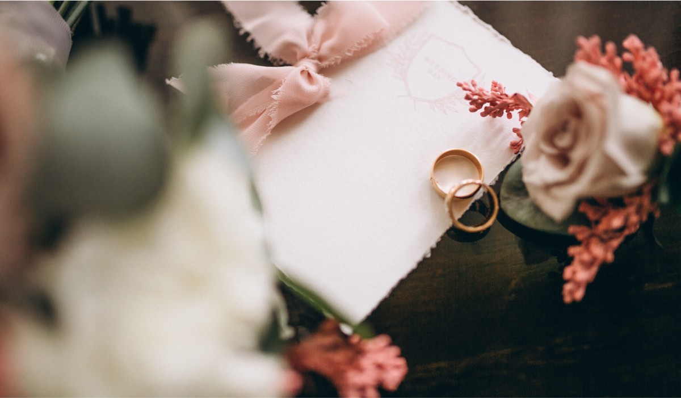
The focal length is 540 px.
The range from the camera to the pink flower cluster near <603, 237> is 242 millimetres.
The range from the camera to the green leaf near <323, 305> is 181 millimetres.
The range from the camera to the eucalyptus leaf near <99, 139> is 137 millimetres.
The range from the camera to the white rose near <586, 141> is 213 millimetres.
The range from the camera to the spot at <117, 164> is 138 millimetres.
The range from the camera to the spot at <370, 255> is 318 millimetres.
